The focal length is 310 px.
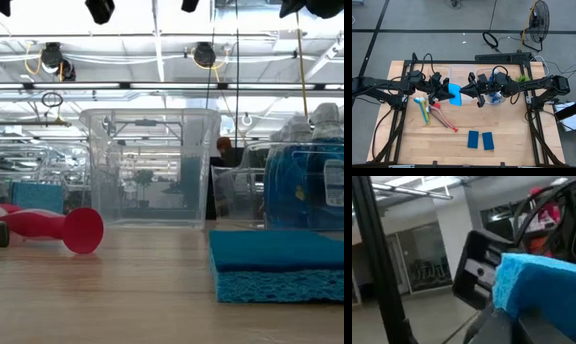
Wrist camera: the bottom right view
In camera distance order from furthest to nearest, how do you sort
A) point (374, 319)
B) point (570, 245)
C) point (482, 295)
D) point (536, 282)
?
1. point (374, 319)
2. point (482, 295)
3. point (570, 245)
4. point (536, 282)

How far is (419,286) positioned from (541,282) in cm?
531.1

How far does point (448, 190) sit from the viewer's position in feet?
17.383

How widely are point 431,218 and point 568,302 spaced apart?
5.290m

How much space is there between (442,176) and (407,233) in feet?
3.747

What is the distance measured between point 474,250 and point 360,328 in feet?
17.307

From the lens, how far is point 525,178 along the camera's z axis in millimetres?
5049

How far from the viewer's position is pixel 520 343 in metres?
0.086

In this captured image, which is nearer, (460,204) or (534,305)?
(534,305)

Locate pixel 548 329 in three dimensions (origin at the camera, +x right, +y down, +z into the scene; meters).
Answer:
(0.023, 0.019, 0.083)

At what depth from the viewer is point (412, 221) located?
17.498ft

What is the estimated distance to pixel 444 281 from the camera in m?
5.308

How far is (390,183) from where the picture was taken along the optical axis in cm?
471.7

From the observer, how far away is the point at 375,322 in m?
5.210

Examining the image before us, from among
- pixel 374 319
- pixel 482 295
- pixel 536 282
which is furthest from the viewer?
pixel 374 319

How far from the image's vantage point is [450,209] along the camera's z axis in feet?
17.394

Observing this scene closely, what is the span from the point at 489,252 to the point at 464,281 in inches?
1.17

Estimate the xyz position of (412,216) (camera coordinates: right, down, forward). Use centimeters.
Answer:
(-88.7, -75.5, 532.8)

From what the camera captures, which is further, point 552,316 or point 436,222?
point 436,222

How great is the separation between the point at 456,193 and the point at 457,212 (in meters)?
0.322

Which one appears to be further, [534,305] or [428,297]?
[428,297]

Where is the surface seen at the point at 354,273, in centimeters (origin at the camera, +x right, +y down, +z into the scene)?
(-178.6, 22.6, 507.6)

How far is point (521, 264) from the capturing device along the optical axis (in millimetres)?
95
